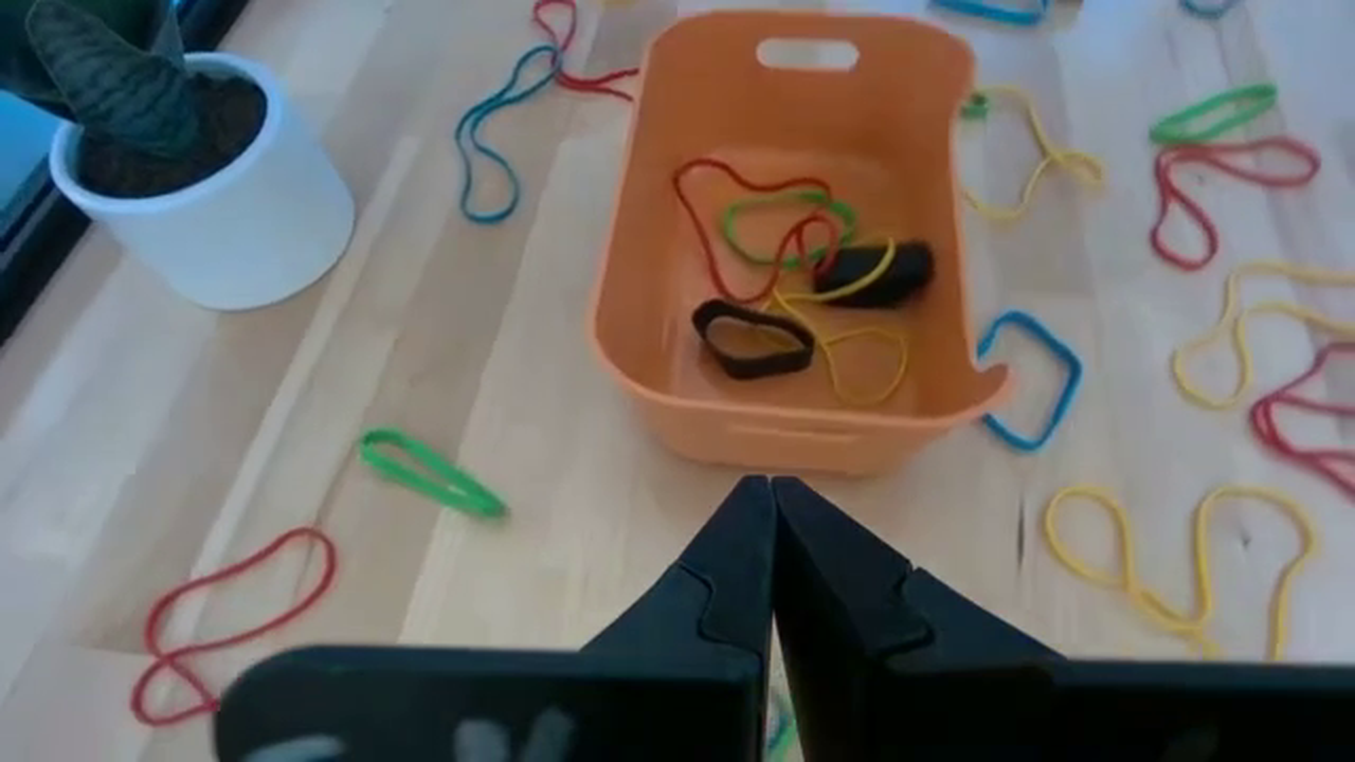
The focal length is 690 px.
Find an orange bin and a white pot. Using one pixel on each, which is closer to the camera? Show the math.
Orange bin: pixel (850, 125), depth: about 34.9 cm
White pot: pixel (242, 236), depth: about 30.3 cm
Depths: 30.3 < 34.9
Answer: white pot
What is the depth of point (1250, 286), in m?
0.327
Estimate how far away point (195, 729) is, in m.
0.250
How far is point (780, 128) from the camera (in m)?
0.355
